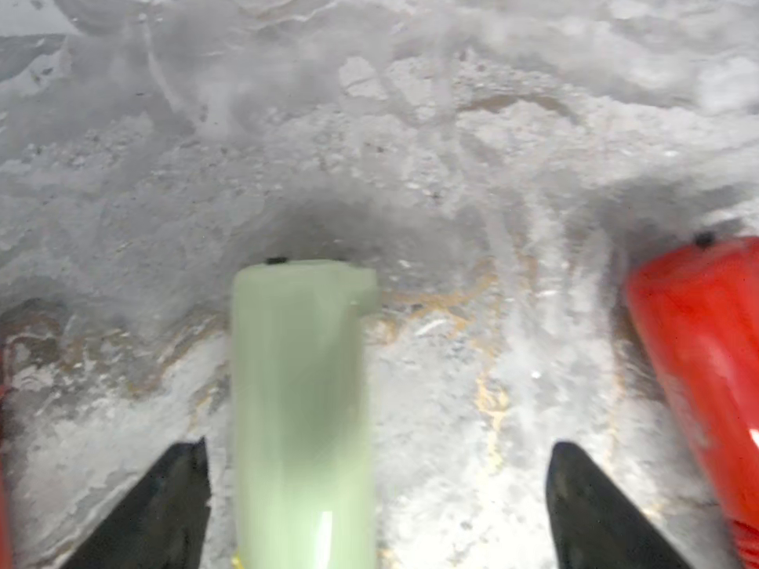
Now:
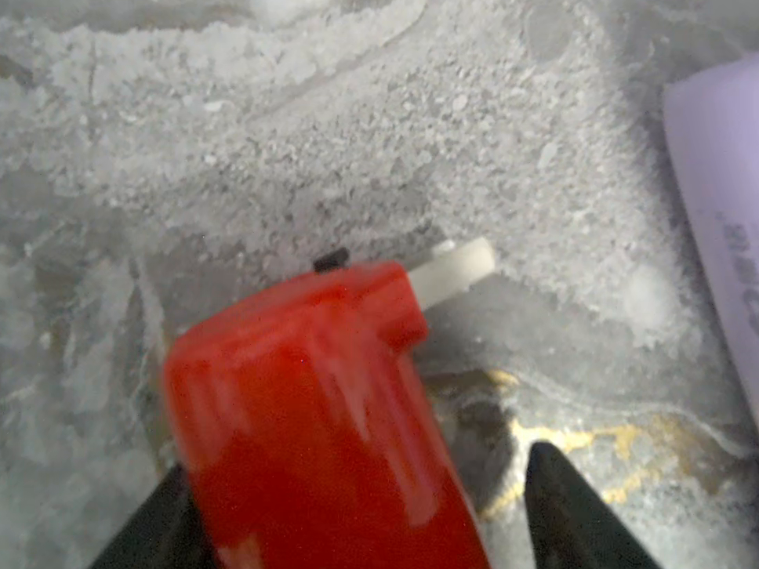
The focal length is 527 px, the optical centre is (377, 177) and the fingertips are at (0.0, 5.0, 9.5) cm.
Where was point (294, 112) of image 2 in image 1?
[713, 165]
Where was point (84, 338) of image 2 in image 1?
[585, 269]
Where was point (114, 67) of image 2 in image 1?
[621, 121]
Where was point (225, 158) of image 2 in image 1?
[673, 184]
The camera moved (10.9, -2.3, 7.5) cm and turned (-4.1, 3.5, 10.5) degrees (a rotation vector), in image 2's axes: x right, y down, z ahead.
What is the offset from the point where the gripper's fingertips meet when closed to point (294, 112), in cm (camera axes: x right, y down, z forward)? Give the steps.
In image 1: (713, 165)
Lens distortion: small
Corrected for the turn = (713, 165) rotated by (4.1, -3.5, -10.5) degrees = (661, 72)
Parallax in x = 661 - 294 = 367 px
Pixels from centre = 661 - 377 = 284 px
Depth = (focal length * move right - pixels from centre * move ahead) / parallax = (527 * 10.9 - 284 * 7.5) / 367 = (5744.3 - 2130) / 367 = 3614.3 / 367 = 9.8 cm
Right of the camera = (x - centre x) * depth / focal length = (294 - 377) * 9.8 / 527 = -1.5 cm
Down from the camera = (y - centre y) * depth / focal length = (112 - 177) * 9.8 / 527 = -1.2 cm
Offset = (right, down, depth) - fingertips = (-1.5, -1.2, 9.8) - (0.0, 5.0, 9.5) = (-1.5, -6.2, 0.3) cm
Between the fingers? no
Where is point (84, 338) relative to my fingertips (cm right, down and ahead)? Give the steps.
In image 1: (585, 269)
Lens distortion: small
Corrected for the turn = (585, 269) rotated by (4.1, -3.5, -10.5) degrees = (557, 194)
Parallax in x = 557 - 84 = 473 px
Pixels from centre = 557 - 377 = 180 px
Depth = (focal length * move right - pixels from centre * move ahead) / parallax = (527 * 10.9 - 180 * 7.5) / 473 = (5744.3 - 1350) / 473 = 4394.3 / 473 = 9.3 cm
Right of the camera = (x - centre x) * depth / focal length = (84 - 377) * 9.3 / 527 = -5.2 cm
Down from the camera = (y - centre y) * depth / focal length = (338 - 177) * 9.3 / 527 = 2.8 cm
Offset = (right, down, depth) - fingertips = (-5.2, 2.8, 9.3) - (0.0, 5.0, 9.5) = (-5.2, -2.2, -0.2) cm
Between the fingers? no
